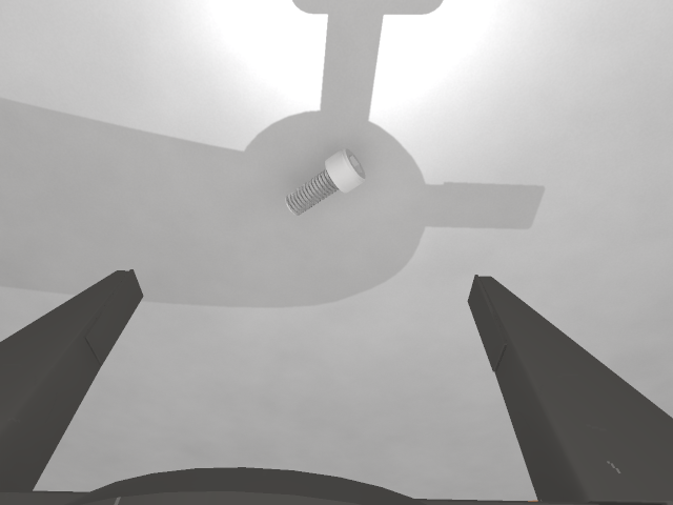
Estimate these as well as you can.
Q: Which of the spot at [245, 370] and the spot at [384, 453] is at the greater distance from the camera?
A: The spot at [384, 453]
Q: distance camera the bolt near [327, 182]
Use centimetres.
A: 15.5 centimetres
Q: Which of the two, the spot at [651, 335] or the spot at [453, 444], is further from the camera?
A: The spot at [453, 444]
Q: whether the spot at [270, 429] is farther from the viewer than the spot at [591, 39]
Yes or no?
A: Yes
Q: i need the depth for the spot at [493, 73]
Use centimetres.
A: 13.9 centimetres
